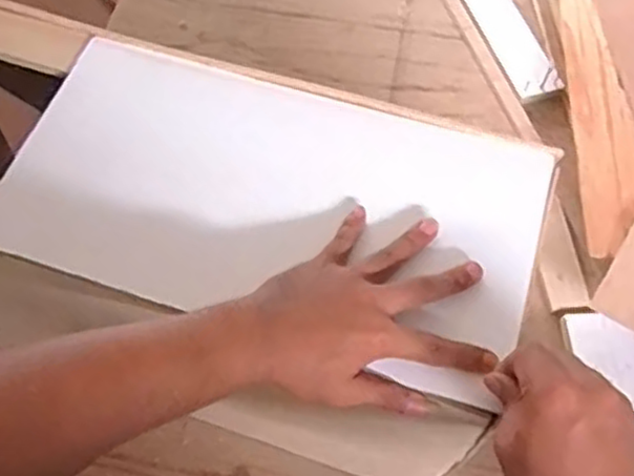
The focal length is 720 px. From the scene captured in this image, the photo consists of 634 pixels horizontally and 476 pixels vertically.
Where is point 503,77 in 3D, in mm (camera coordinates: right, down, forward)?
(257, -222, 1033)

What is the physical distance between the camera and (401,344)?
48.6cm

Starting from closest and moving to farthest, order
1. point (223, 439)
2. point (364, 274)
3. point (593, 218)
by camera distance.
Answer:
1. point (364, 274)
2. point (223, 439)
3. point (593, 218)

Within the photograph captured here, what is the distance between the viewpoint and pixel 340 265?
51.9cm

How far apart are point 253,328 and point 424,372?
124mm

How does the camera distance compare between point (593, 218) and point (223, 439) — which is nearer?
point (223, 439)

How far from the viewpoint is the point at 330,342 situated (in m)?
0.47

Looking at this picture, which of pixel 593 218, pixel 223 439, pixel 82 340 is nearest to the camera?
pixel 82 340

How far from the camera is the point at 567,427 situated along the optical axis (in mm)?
408

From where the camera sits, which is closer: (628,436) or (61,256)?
(628,436)

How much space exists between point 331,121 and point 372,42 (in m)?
0.48

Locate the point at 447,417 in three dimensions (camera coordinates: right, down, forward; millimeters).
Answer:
(91, 127, 509)

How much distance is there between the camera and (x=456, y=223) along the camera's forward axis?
57.8 centimetres

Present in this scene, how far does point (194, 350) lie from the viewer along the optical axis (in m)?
0.43

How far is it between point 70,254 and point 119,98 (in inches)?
5.66

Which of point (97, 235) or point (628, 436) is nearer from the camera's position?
point (628, 436)

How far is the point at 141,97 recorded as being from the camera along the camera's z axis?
0.60 m

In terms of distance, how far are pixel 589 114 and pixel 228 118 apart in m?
0.55

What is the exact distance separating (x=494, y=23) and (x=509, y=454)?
0.80m

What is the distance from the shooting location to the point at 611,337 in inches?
32.86

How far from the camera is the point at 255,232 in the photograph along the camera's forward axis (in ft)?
1.83

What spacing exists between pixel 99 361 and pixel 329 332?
0.494 ft

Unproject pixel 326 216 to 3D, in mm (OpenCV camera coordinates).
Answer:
(7, -16, 568)
